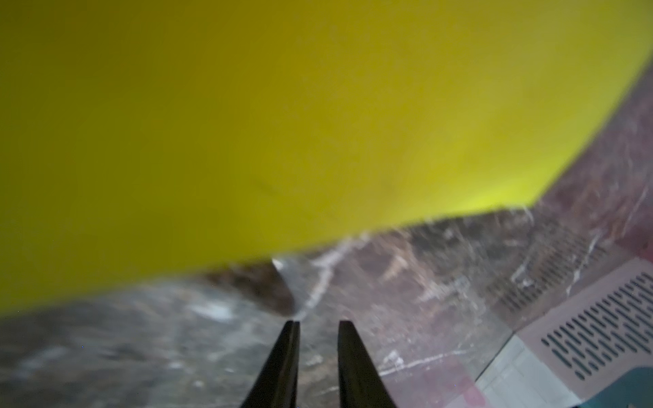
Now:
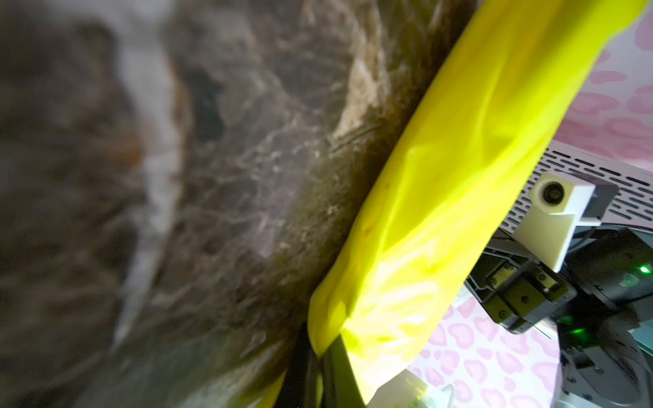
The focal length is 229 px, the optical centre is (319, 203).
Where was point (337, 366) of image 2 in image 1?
moved
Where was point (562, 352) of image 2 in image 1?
out of view
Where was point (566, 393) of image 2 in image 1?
out of view
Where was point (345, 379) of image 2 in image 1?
moved
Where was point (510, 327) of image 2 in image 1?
out of view
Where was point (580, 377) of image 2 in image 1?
out of view
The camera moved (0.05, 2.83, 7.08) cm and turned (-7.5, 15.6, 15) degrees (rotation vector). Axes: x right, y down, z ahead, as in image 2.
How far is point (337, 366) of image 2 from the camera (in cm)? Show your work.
Same point in image 1: it moved, so can't triangulate
Depth by eye ≈ 6.8 cm
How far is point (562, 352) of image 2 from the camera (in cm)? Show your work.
Same point in image 1: out of view, so can't triangulate
Depth by eye ≈ 25.8 cm
